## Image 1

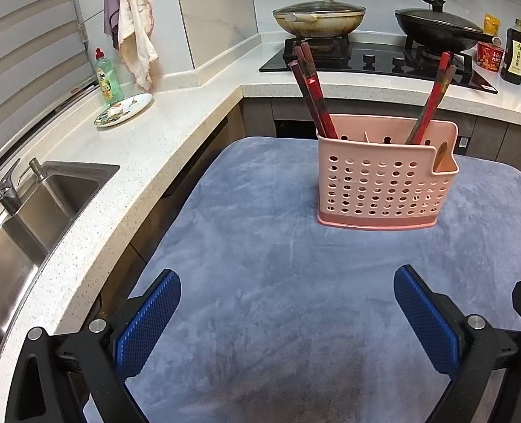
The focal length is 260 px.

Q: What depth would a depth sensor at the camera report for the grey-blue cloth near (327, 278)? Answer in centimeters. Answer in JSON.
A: {"estimate_cm": 31.5}
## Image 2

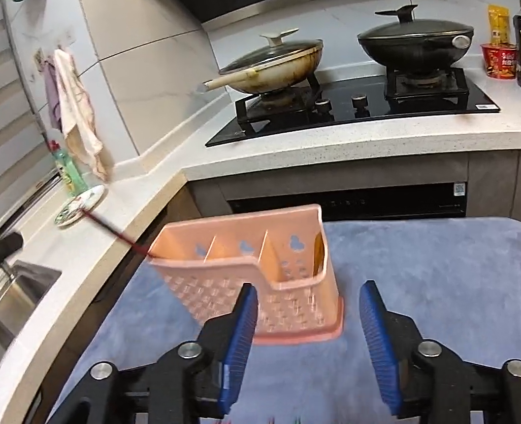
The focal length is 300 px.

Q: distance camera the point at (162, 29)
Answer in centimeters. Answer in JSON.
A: {"estimate_cm": 87.7}
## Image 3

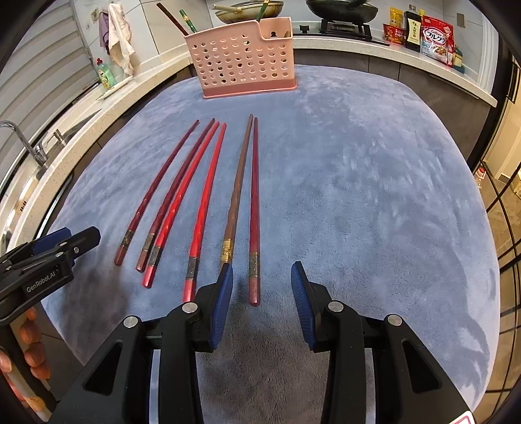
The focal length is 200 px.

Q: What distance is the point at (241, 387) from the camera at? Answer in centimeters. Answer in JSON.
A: {"estimate_cm": 10.4}
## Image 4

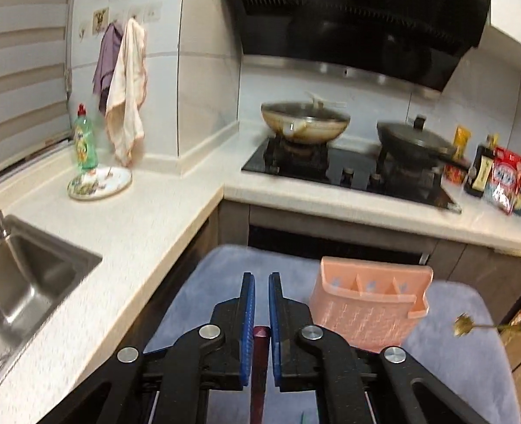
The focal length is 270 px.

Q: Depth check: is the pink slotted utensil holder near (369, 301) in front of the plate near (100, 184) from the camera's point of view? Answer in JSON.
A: {"estimate": true}
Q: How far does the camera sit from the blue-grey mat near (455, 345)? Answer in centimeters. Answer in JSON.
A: {"estimate_cm": 37.4}
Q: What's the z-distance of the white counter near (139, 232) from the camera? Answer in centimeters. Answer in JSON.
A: {"estimate_cm": 52.0}
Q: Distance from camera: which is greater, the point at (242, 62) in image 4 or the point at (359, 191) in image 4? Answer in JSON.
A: {"estimate": "point at (242, 62) in image 4"}
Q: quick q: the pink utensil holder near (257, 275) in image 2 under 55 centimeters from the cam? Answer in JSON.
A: {"estimate": true}
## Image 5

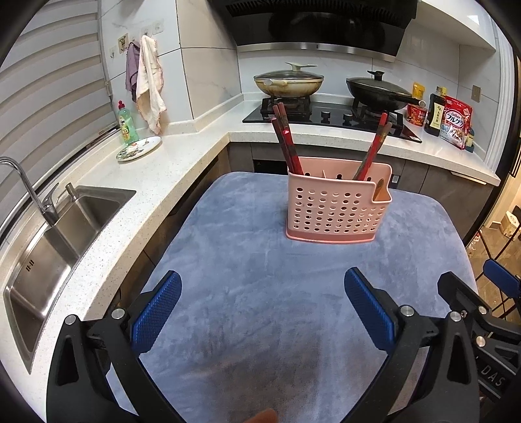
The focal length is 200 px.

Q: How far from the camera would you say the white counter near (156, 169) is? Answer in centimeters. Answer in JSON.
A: {"estimate_cm": 52.3}
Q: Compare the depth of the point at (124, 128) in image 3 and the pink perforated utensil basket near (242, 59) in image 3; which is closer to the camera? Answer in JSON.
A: {"estimate": "pink perforated utensil basket near (242, 59) in image 3"}
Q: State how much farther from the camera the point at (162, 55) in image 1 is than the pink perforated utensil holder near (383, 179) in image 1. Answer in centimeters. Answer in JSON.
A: {"estimate_cm": 37.8}
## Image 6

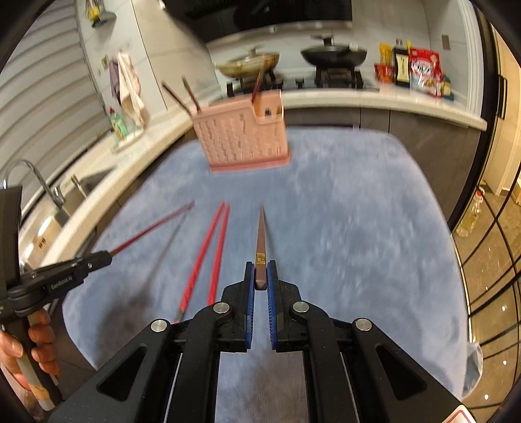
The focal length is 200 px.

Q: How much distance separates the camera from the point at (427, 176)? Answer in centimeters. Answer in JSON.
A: {"estimate_cm": 67.8}
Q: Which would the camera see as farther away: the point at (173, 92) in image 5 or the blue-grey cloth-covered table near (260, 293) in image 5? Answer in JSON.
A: {"estimate": "point at (173, 92) in image 5"}
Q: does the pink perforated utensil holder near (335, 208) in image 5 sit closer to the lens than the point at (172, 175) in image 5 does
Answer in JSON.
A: {"estimate": true}
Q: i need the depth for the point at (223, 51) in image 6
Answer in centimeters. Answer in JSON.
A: {"estimate_cm": 96.3}
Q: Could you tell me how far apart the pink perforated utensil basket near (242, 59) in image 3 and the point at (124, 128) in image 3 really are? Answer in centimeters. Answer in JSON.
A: {"estimate_cm": 31.3}
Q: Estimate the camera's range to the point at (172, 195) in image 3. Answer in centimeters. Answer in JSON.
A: {"estimate_cm": 20.5}
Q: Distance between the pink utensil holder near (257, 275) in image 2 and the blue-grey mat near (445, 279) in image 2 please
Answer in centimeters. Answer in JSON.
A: {"estimate_cm": 23.7}
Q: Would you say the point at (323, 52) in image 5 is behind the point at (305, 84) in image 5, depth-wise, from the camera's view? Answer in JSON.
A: {"estimate": true}
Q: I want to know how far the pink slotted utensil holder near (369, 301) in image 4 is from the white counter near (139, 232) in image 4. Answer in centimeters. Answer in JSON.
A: {"estimate_cm": 45.2}
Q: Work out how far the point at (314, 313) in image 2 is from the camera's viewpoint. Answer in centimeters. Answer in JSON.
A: {"estimate_cm": 30.4}
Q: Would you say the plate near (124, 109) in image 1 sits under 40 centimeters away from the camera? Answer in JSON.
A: {"estimate": false}
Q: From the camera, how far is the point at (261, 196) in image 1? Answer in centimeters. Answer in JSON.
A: {"estimate_cm": 43.0}
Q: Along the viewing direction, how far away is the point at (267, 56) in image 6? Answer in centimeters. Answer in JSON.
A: {"estimate_cm": 71.0}
